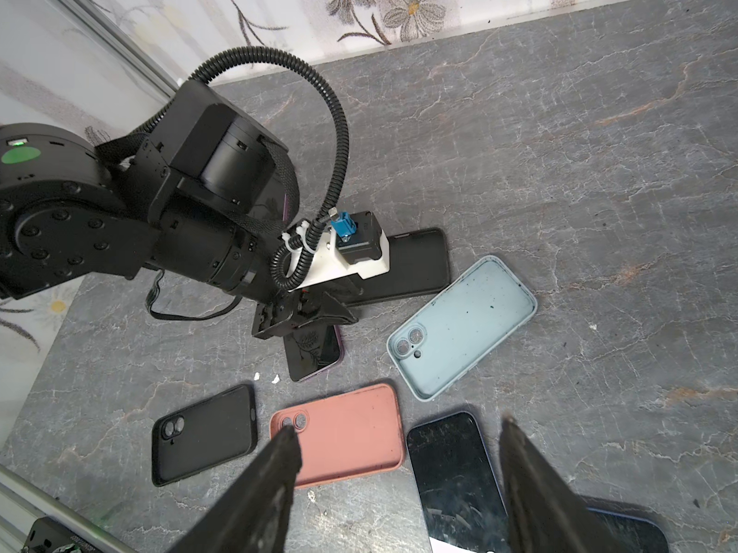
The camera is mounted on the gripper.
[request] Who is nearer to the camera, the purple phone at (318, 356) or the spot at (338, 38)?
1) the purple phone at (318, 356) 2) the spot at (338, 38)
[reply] 1) the purple phone at (318, 356)
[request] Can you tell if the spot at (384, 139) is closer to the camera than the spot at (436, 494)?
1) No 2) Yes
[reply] 1) No
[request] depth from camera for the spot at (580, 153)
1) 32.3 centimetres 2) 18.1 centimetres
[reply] 1) 32.3 centimetres
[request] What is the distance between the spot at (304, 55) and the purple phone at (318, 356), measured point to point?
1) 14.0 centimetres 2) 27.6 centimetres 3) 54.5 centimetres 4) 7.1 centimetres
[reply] 3) 54.5 centimetres
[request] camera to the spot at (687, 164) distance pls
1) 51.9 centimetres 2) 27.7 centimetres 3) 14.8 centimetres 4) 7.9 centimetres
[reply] 2) 27.7 centimetres
